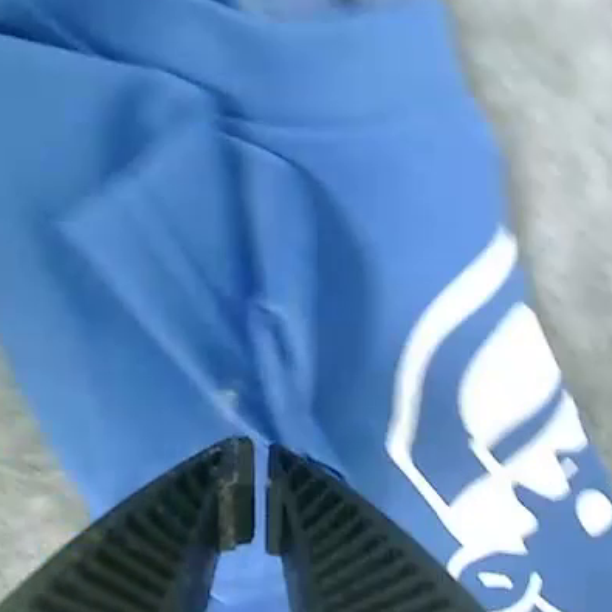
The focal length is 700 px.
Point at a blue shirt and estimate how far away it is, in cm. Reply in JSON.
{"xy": [228, 217], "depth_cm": 15.4}
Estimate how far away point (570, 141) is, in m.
0.163
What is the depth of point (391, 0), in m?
0.151
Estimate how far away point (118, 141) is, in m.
0.148
